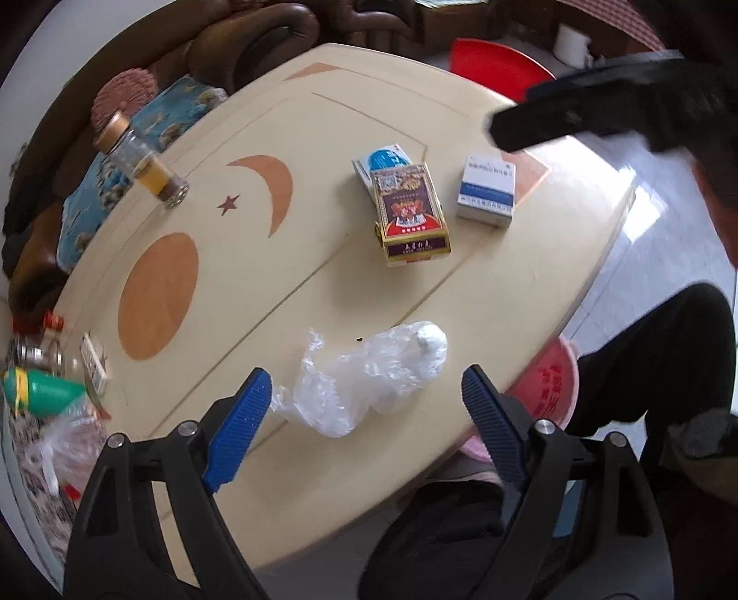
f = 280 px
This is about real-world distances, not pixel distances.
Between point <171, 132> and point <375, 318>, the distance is 100.1 centimetres.
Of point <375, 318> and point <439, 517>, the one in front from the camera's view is point <375, 318>.
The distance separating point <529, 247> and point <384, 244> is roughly 16.0 centimetres.
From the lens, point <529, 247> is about 26.7 centimetres away.
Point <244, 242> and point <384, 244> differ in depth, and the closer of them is point <384, 244>.
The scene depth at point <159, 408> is 27.6 centimetres.
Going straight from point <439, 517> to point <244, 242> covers 47.2 centimetres.
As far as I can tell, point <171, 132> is 68.2 centimetres from the camera.
